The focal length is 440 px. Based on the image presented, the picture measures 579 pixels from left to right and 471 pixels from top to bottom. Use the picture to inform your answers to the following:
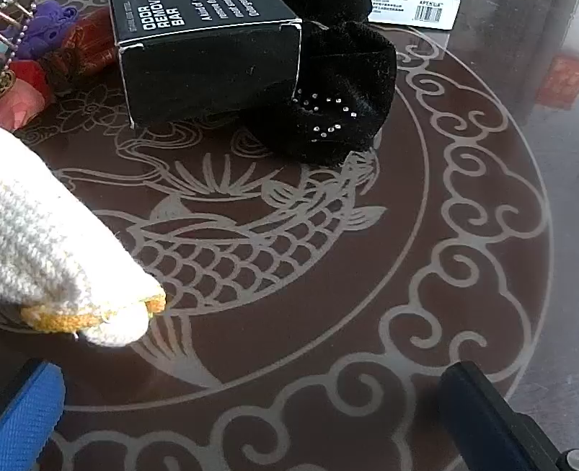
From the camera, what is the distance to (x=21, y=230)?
8.6 centimetres

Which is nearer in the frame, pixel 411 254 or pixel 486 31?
pixel 411 254

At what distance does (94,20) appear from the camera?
0.178 m

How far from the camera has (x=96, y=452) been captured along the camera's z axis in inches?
3.86

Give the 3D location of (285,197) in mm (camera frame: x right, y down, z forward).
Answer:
(-1, -13, 153)

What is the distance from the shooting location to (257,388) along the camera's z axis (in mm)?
114

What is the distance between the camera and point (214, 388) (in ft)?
0.369

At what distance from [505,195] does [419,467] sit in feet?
0.362

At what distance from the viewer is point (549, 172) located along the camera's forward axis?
17.5cm

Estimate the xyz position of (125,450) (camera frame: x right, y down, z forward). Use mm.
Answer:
(-41, 55, 100)

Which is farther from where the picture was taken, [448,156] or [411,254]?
[448,156]

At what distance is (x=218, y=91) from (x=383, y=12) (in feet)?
0.474

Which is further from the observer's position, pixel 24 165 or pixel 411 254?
pixel 411 254

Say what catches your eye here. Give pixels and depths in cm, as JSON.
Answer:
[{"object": "black scrunchie", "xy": [328, 88], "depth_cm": 15.0}]

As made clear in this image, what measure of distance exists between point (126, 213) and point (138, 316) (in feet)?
0.176

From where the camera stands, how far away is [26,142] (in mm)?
162

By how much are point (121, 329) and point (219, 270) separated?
1.71 inches

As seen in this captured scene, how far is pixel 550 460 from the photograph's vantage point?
0.067 m
